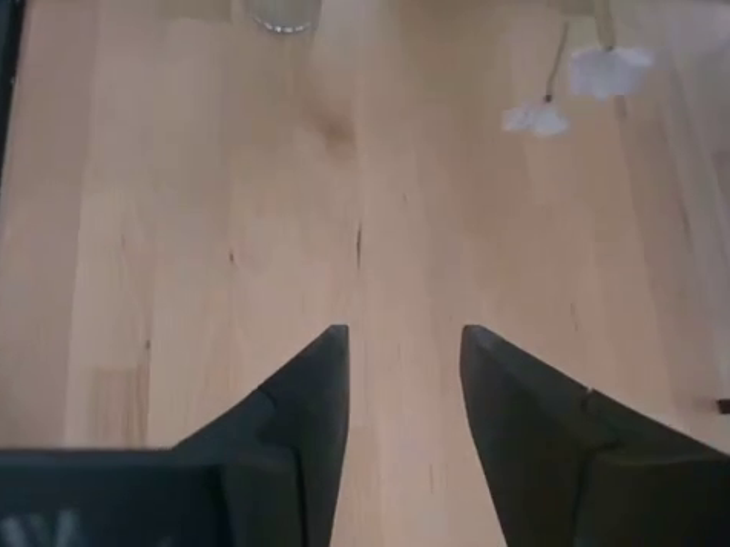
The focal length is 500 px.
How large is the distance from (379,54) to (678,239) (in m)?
0.293

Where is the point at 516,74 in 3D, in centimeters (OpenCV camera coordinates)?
(12.9, -17.0, 42.5)

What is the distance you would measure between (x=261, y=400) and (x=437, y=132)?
35.2 cm

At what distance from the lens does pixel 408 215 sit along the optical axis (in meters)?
0.366

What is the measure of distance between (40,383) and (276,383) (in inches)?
10.70

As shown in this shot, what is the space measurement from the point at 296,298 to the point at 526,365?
0.840ft

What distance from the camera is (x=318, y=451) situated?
81 mm

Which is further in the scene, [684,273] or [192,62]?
[684,273]

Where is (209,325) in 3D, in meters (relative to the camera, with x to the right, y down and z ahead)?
(-0.099, 0.033, 0.312)

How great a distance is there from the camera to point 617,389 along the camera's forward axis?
0.372 m

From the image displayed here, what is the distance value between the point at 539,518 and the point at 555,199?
0.366m

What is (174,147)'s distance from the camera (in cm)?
33.6

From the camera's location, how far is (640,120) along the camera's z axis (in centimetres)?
44.6

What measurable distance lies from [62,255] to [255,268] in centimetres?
11.9

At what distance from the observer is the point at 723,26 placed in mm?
506

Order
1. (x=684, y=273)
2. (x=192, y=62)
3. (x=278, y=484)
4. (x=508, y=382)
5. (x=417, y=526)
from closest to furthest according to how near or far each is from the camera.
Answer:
(x=278, y=484), (x=508, y=382), (x=417, y=526), (x=192, y=62), (x=684, y=273)

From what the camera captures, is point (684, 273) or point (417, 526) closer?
point (417, 526)

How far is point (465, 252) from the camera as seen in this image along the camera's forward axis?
0.370m

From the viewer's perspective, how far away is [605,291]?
1.283 ft

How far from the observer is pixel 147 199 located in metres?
0.322

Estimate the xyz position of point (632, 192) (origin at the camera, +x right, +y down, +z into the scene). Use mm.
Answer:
(226, -69, 423)

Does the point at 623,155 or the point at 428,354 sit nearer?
the point at 428,354

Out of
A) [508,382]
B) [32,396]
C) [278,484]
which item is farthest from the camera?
[32,396]
